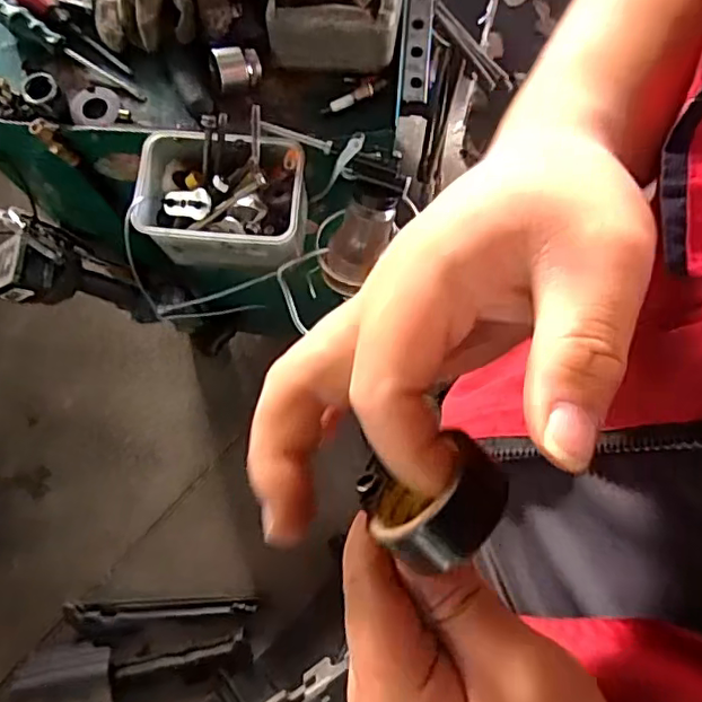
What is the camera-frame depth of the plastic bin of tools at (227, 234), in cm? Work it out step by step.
Opposite edges: (130, 206), (307, 206)
Actual span parallel to the image plane ≈ 18.0 cm
Apparent span = 307 − 130 = 177 px
Focal length ≈ 630 px
Depth = focal length × actual span / apparent span = 630 × 18.0 / 177 = 64.1 cm
